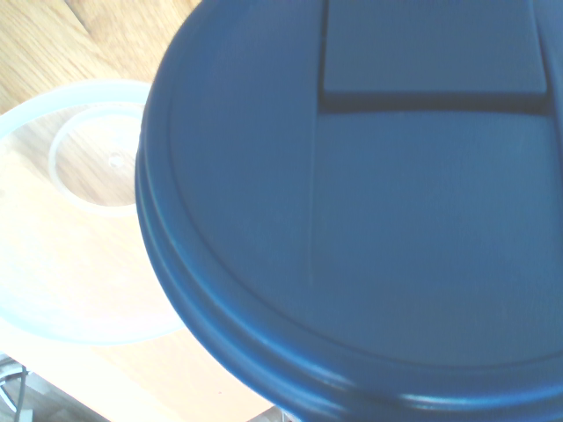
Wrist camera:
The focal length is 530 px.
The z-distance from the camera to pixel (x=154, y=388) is 51.7 centimeters.
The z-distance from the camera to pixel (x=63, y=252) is 36.2 centimeters.
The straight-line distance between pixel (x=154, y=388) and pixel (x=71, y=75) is 31.9 centimeters.
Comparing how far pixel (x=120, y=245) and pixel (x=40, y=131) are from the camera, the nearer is pixel (x=40, y=131).
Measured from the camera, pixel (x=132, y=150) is 35.4 centimeters away.
